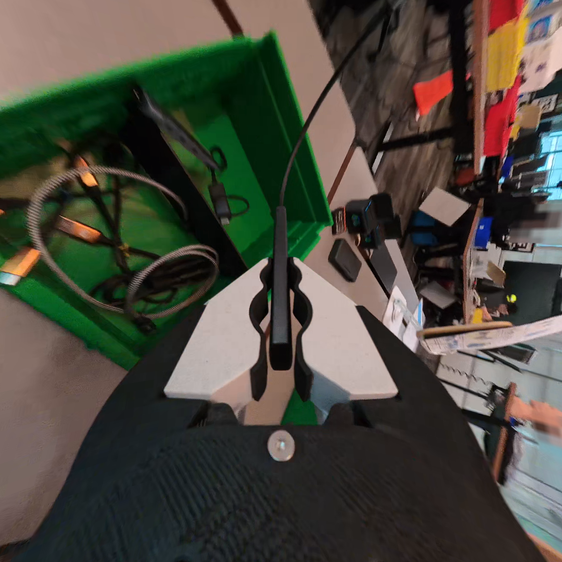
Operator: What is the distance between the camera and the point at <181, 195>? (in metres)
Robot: That's 0.236 metres.
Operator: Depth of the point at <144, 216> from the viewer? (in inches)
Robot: Around 9.9 inches.
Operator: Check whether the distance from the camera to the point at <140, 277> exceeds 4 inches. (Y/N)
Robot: Y
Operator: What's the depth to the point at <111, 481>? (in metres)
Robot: I'd estimate 0.044 metres.
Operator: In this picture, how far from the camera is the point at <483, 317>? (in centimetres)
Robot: That's 396.7 centimetres.
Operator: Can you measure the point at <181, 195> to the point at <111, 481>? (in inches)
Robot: My estimate is 9.4 inches.
